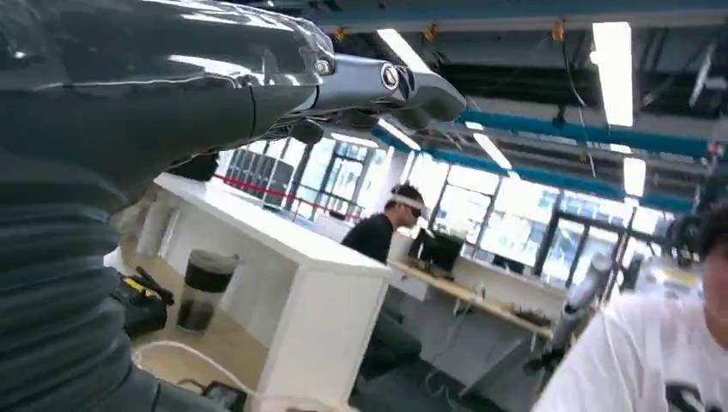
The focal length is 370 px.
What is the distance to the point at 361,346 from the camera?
59.3 cm

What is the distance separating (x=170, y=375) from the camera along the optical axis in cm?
52.7
